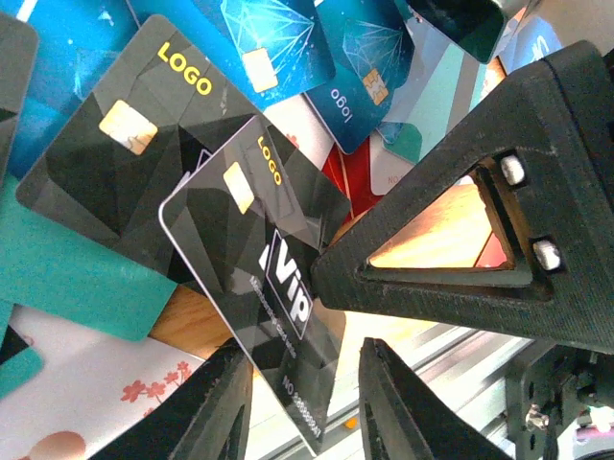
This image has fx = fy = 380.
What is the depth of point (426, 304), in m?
0.102
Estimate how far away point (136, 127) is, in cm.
9.0
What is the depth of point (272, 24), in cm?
10.8
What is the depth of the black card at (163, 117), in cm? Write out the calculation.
Physical size ≈ 5.4 cm
Endpoints: (101, 242), (197, 50)
Size in the image = √((197 - 101)² + (242 - 50)²) = 215 px
Distance = focal length × physical size / size in the image = 380 × 5.4 / 215 = 9.5 cm
